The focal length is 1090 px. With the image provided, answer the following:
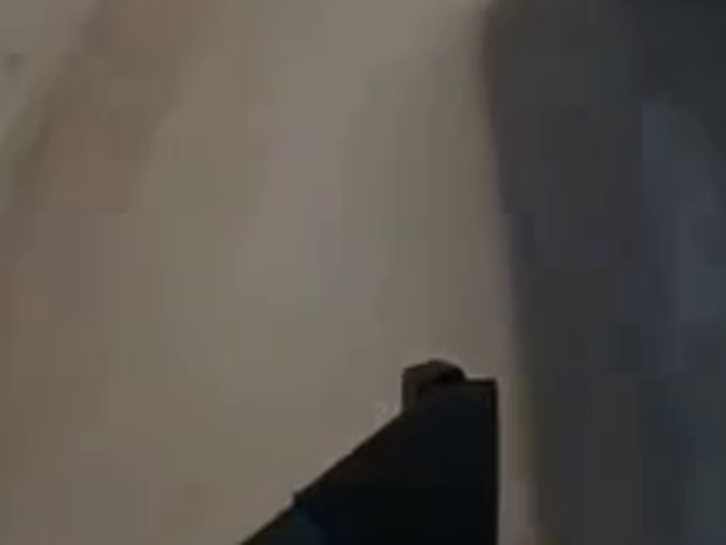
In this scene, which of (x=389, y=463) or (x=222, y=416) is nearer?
(x=389, y=463)

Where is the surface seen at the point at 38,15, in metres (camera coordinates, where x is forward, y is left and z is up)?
(0.240, 0.067, 0.054)

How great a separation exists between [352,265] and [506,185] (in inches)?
1.68

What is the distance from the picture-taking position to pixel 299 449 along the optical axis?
0.792 feet

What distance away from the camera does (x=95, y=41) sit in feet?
0.792

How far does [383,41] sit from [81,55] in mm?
66

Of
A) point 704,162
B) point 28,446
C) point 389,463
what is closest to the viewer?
point 389,463

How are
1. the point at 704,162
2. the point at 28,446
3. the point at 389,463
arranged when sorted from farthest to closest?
the point at 704,162, the point at 28,446, the point at 389,463

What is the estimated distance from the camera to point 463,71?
0.260m

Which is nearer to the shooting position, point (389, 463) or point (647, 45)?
point (389, 463)

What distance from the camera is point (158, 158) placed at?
24.1cm

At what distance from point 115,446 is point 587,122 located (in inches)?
5.10

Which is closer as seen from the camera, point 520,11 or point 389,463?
point 389,463

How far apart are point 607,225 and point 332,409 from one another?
7.8 cm

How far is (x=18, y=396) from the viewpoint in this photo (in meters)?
0.229

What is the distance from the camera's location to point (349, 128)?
0.826ft

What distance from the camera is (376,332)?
247 mm

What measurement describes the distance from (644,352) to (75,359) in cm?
12.5

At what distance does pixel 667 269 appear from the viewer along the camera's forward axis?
10.56 inches

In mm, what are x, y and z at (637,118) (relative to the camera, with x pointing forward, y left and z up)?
(265, -69, 39)

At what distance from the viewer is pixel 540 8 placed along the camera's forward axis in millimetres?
265

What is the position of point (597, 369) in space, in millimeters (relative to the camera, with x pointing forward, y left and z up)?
(251, -55, -23)
